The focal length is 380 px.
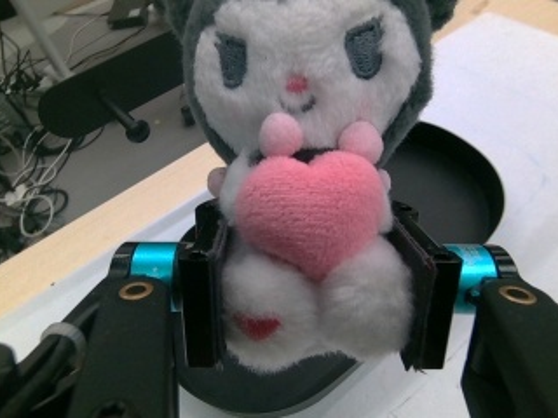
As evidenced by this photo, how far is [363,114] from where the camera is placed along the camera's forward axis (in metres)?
0.067

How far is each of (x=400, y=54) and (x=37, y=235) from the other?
1.330 m

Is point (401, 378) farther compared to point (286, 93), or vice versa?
point (401, 378)

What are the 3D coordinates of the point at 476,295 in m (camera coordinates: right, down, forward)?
(0.041, 0.018, 0.079)

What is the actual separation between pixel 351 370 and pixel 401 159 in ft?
0.658

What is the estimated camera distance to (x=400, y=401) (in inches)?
9.56

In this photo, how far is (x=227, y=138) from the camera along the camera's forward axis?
7.3 centimetres

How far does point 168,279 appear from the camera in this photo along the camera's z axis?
80 millimetres

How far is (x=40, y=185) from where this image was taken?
4.143 feet

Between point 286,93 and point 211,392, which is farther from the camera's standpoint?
point 211,392

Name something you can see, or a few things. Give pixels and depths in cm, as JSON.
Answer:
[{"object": "plush toy", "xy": [307, 183], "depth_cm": 6.0}]

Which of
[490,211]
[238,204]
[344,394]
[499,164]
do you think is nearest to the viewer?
[238,204]

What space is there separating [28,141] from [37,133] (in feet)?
0.157

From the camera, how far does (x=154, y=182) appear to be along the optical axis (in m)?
0.398

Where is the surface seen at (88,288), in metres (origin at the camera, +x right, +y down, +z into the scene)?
(-0.159, 0.066, 0.308)

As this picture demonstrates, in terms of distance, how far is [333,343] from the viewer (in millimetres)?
71

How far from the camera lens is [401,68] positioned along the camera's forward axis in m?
0.066
